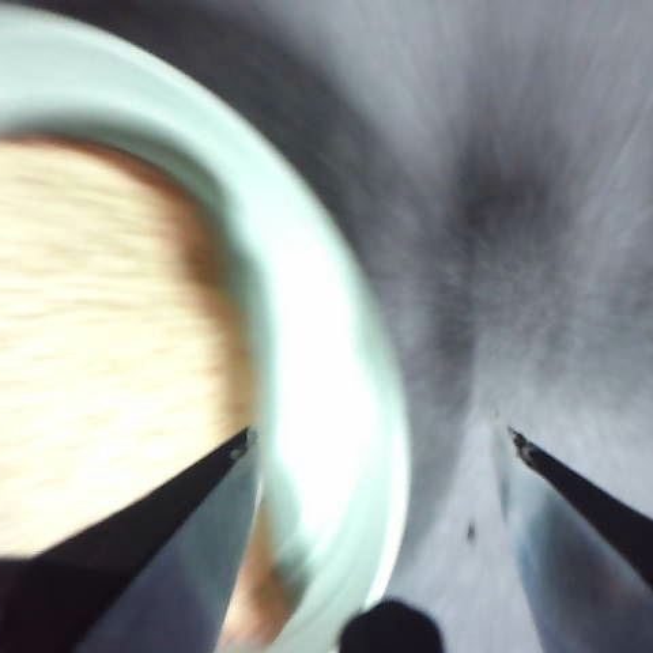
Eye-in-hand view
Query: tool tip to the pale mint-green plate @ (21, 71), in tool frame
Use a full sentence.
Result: The pale mint-green plate is 0.094 metres to the left, 0.076 metres up and 0.060 metres forward.
